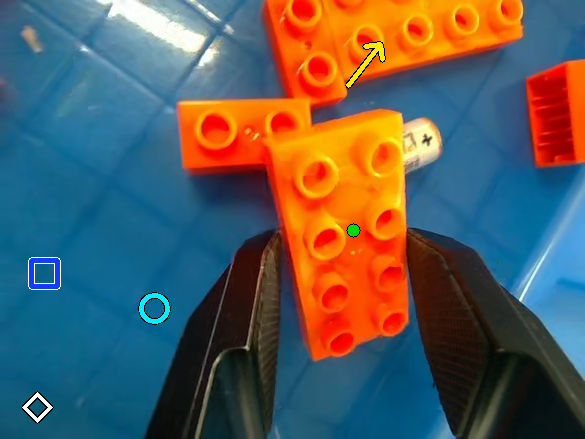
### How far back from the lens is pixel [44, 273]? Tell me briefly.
Pixel [44, 273] appears at a camera distance of 9.1 cm.

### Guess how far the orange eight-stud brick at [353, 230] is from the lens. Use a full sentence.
The camera sees the orange eight-stud brick at [353, 230] at a depth of 9.1 cm.

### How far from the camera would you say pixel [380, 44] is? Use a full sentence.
From the look of it, pixel [380, 44] is 10.1 cm from the camera.

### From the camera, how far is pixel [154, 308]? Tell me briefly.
Along the camera's viewing axis, pixel [154, 308] is 9.6 cm out.

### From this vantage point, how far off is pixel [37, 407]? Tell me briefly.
The range from the camera to pixel [37, 407] is 9.0 cm.

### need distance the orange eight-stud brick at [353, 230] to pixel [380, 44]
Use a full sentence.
The orange eight-stud brick at [353, 230] and pixel [380, 44] sit about 5.4 cm from each other.

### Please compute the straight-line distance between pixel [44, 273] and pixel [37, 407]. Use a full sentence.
The actual distance between pixel [44, 273] and pixel [37, 407] is close to 3.4 cm.

